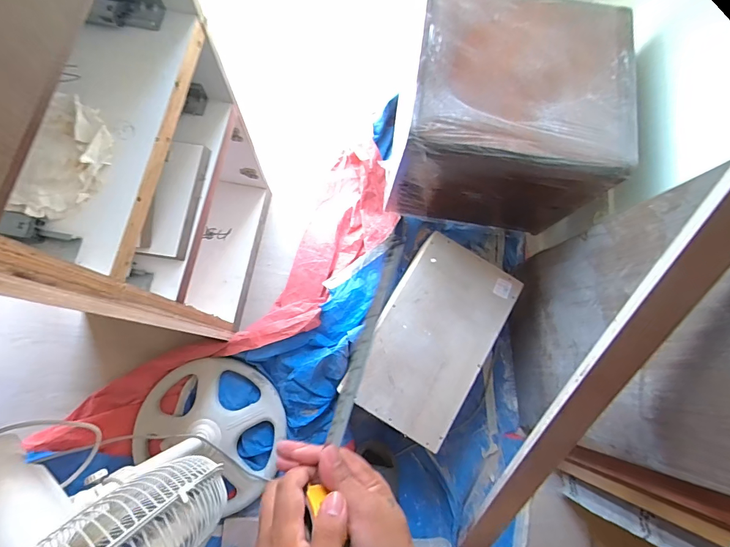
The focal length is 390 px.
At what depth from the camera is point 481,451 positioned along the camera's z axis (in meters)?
1.125

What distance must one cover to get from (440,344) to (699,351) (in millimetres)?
503

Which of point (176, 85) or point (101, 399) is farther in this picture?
point (101, 399)

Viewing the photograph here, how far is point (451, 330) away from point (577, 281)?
1.016 feet

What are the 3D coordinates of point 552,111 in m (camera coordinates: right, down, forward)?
(0.386, -0.336, 0.821)

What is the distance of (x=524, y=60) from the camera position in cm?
85.2

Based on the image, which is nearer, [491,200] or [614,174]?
[614,174]

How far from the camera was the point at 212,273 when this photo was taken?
1.132 metres

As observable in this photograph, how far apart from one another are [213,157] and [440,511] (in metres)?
1.062

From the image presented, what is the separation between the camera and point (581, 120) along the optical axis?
2.805 ft

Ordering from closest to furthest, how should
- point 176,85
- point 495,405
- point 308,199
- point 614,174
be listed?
point 176,85, point 614,174, point 495,405, point 308,199

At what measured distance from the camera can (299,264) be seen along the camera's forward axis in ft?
4.007

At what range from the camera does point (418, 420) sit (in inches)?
37.89

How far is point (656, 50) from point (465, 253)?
0.629 m

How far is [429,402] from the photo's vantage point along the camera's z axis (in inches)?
38.40

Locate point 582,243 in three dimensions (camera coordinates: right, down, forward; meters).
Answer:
(0.480, -0.067, 0.889)

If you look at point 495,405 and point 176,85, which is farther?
point 495,405

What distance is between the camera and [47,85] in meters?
0.321

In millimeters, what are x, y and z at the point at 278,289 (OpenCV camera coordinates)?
(-276, 52, 1230)

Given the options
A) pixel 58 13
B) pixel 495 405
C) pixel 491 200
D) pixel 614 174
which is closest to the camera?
pixel 58 13

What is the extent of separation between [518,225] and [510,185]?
0.173 metres

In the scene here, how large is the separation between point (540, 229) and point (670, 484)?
2.192ft

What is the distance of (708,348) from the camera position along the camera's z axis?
608mm
